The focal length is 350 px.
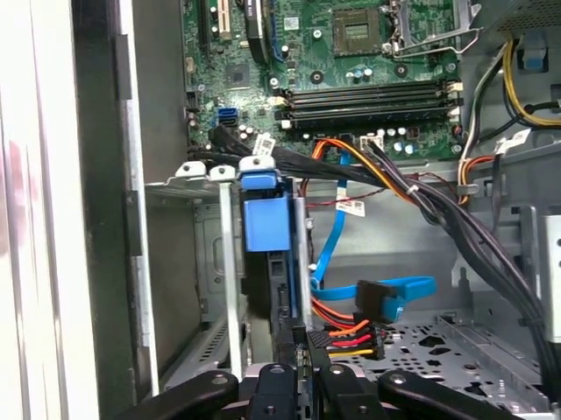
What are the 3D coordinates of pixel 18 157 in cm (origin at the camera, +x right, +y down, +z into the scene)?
(-26.5, -5.7, 35.2)

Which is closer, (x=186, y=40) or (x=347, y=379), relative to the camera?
(x=347, y=379)

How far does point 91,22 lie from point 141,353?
0.16 meters

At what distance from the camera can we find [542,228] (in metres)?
0.17

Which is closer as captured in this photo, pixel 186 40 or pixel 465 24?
pixel 465 24

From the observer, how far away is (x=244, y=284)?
181 millimetres

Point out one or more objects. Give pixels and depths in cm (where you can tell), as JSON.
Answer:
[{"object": "disk", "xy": [263, 218], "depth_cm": 17.5}, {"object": "cables", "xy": [351, 336]}, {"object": "cage", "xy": [197, 175], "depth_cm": 17.7}]

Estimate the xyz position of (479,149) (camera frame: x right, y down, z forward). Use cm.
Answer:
(17.9, -5.8, 30.8)

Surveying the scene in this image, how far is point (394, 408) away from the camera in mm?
99

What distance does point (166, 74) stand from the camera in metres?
0.27

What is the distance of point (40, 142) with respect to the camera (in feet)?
1.15

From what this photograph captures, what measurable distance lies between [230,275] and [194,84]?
8.34 inches

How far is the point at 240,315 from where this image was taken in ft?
0.60

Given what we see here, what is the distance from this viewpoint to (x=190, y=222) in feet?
1.06

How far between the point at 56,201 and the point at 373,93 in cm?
32.6

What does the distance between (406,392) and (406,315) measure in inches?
9.79

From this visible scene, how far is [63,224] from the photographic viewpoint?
1.147 feet

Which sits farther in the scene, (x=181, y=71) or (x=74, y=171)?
(x=74, y=171)
